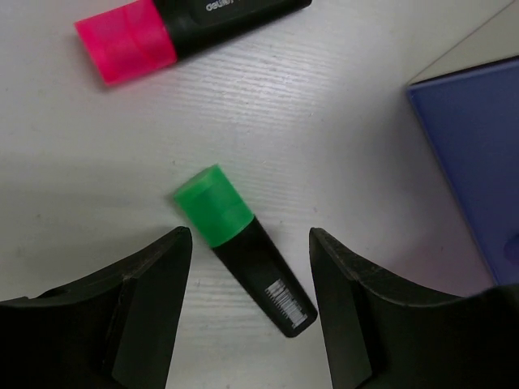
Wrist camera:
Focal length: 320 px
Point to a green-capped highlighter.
(x=247, y=255)
